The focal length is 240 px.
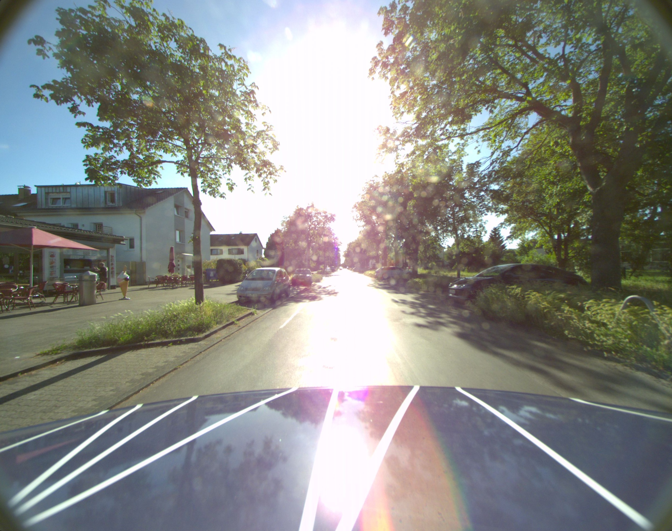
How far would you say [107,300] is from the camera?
36.4 feet

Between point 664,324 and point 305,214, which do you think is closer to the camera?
point 664,324

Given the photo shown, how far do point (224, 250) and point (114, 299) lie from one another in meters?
38.4

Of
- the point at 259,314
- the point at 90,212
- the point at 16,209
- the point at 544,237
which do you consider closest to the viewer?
the point at 259,314

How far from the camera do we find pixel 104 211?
64.2 feet

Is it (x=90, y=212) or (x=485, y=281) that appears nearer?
(x=485, y=281)

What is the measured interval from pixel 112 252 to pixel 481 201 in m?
24.2

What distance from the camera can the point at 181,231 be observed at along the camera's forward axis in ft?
82.0

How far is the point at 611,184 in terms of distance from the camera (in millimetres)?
6145

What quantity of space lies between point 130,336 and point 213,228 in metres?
28.4

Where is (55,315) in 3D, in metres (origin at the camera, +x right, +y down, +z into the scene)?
(-9.35, 1.58, 7.83)

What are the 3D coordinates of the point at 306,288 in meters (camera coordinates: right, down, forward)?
(-2.43, 1.59, 18.43)

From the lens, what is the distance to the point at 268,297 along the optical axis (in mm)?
10264

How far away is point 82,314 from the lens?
321 inches

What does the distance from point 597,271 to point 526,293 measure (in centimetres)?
190

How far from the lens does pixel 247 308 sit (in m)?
9.79

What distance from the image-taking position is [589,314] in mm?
4895

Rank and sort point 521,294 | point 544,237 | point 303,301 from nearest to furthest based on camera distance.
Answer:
point 521,294
point 303,301
point 544,237

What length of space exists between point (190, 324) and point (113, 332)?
4.69ft

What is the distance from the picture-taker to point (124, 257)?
20260mm

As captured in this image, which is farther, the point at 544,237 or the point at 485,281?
the point at 544,237

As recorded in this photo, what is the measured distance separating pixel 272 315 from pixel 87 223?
76.0 ft

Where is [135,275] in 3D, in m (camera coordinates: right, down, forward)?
(-16.43, 0.60, 19.17)
